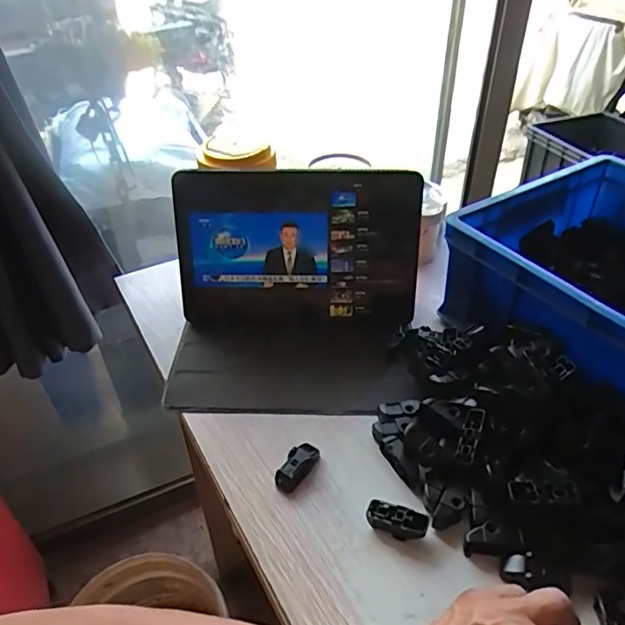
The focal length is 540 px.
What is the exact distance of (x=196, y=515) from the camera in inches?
48.88

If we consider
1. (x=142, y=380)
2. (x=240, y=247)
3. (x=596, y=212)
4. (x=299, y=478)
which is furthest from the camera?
(x=142, y=380)

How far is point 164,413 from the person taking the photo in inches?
56.84

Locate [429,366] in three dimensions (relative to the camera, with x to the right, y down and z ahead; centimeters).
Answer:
(11.1, 5.1, 50.8)

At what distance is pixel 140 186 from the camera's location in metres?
1.015

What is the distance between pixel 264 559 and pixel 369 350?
0.813 feet

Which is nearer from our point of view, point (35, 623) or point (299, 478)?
point (35, 623)

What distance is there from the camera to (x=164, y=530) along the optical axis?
3.979ft

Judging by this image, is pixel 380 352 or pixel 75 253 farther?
pixel 75 253

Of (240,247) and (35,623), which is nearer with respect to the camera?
(35,623)

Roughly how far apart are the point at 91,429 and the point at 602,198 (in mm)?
1033

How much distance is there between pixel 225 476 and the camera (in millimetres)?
463

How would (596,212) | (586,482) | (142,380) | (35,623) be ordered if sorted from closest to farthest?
(35,623), (586,482), (596,212), (142,380)

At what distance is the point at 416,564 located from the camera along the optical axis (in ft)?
1.310

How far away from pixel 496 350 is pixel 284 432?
0.672ft

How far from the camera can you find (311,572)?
396 mm

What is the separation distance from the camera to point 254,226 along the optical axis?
1.832 ft

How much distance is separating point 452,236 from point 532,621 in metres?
0.348

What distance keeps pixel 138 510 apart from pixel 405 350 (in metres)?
0.943

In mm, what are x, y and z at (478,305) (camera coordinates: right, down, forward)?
(171, -8, 550)

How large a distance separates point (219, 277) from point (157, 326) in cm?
9.0

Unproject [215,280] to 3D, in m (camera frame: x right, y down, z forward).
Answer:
(-0.106, -0.035, 0.585)

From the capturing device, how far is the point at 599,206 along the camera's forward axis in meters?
0.664
